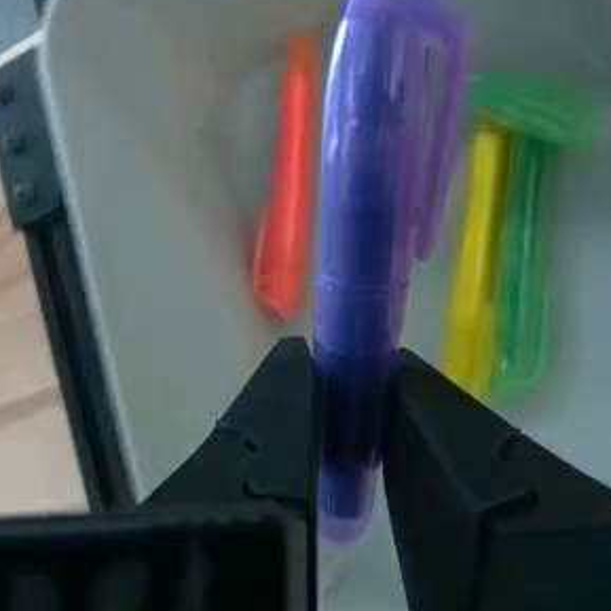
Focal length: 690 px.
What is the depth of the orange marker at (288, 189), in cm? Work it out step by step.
True size ~ 8.6 cm
Edges: (272, 314), (308, 35)
Size in pixels = sqrt((308 - 272)**2 + (314 - 35)**2) = 281 px
Depth = focal length * true size / size in pixels = 690 * 8.6 / 281 = 21.1 cm
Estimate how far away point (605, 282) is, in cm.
18.3
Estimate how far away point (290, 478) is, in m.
0.065
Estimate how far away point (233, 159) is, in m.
0.221
